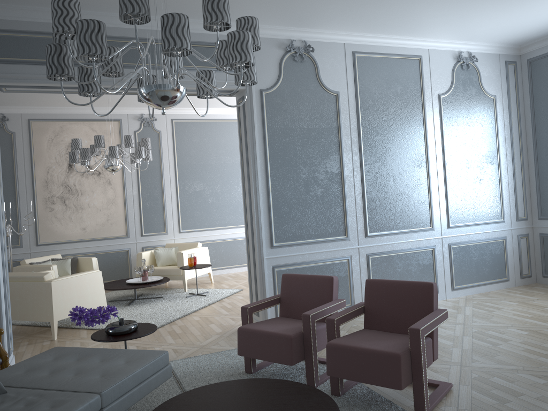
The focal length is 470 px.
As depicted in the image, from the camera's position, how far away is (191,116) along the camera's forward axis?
7.74 meters

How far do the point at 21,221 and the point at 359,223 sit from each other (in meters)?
4.93

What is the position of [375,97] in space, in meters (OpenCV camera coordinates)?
(1.02, -1.00, 4.76)

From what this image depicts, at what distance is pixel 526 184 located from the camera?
18.1 ft

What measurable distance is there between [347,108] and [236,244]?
156 inches

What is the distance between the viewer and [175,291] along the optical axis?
257 inches

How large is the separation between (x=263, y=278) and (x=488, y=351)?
189 cm

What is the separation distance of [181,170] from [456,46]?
4.45 meters

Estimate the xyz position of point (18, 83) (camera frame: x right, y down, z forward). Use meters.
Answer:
(-1.93, -0.86, 3.59)

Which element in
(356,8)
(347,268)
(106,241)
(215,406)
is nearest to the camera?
(215,406)

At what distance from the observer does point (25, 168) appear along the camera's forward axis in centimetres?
682

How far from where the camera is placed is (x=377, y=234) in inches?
185

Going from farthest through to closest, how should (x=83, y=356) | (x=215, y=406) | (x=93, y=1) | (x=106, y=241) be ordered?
(x=106, y=241) → (x=93, y=1) → (x=83, y=356) → (x=215, y=406)

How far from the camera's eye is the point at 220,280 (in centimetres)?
723

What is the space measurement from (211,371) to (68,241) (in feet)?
14.8

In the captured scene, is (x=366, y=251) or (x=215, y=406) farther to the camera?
(x=366, y=251)

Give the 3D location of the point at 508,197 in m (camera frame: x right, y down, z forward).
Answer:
(2.67, 0.01, 5.40)

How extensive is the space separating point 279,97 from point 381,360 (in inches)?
104

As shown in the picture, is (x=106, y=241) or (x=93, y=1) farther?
(x=106, y=241)

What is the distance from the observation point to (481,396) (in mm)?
2656

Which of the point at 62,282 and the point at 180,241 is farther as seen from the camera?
the point at 180,241

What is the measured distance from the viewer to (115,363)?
8.35 ft

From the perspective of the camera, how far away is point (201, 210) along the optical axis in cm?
776
